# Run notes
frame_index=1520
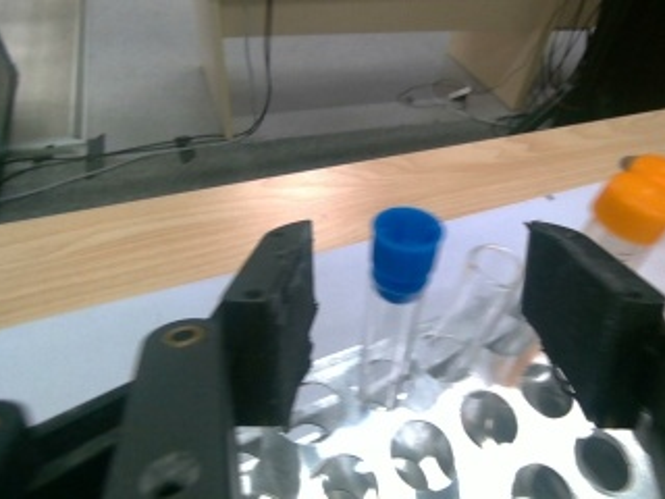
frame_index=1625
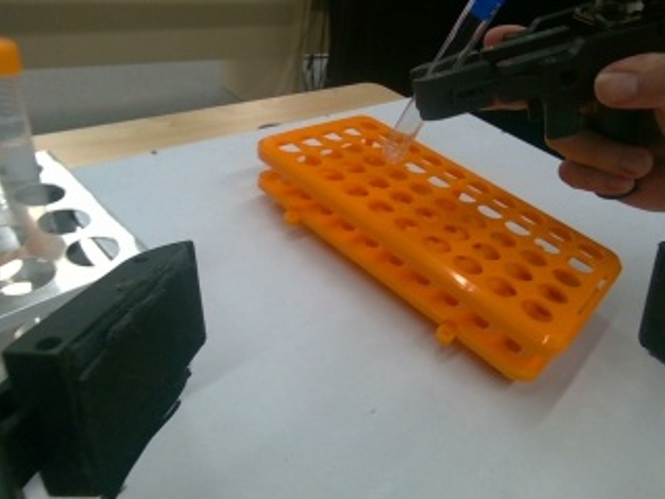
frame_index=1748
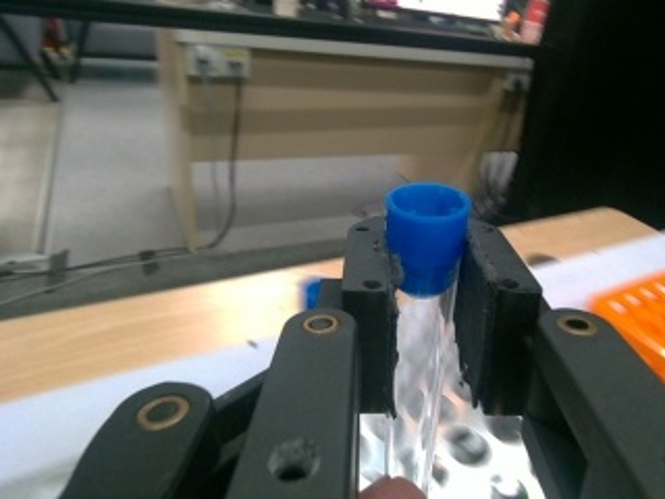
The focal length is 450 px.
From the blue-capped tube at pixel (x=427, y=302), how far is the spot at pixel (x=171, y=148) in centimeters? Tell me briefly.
Around 180.0 centimeters, point to point.

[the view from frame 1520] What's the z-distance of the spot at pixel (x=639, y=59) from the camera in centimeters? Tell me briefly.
Close to 119.1 centimeters.

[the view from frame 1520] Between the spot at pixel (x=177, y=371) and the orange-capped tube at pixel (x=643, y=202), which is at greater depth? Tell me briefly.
the orange-capped tube at pixel (x=643, y=202)

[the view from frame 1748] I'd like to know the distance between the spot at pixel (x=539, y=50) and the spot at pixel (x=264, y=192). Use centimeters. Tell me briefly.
Somewhere around 127.3 centimeters.

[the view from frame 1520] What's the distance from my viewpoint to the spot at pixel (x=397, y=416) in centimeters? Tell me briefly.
18.7 centimeters, roughly.

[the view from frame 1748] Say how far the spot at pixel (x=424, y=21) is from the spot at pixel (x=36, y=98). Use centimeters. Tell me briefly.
About 256.3 centimeters, straight-line.

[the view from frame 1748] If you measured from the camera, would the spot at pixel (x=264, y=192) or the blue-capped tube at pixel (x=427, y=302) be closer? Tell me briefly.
Pretty sure it's the blue-capped tube at pixel (x=427, y=302).

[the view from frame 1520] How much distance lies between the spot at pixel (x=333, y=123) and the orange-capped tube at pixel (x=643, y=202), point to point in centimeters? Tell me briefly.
approx 162.0 centimeters

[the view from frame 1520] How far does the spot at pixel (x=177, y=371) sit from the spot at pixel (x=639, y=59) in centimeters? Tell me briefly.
My estimate is 153.7 centimeters.

